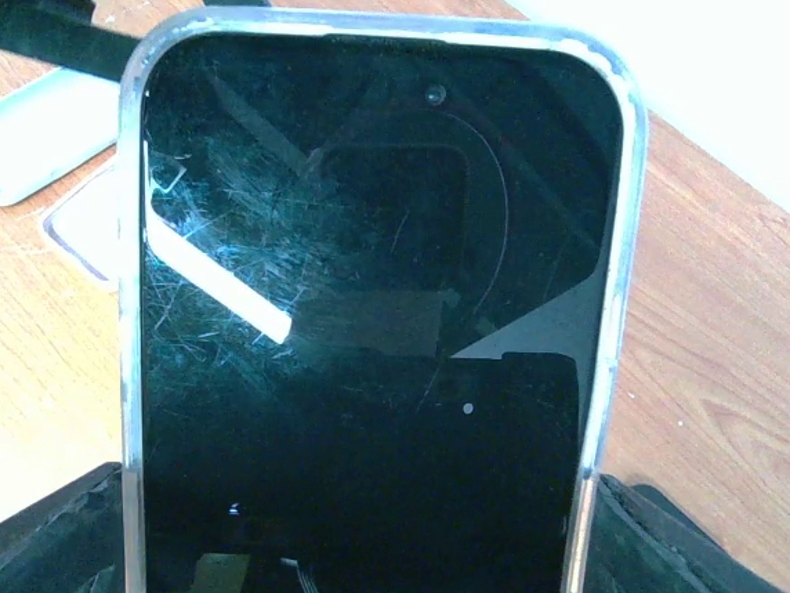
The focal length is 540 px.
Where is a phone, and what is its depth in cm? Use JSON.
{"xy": [377, 224], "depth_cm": 7.8}
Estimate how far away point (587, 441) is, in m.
0.08
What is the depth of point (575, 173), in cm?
7.6
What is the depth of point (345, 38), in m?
0.07
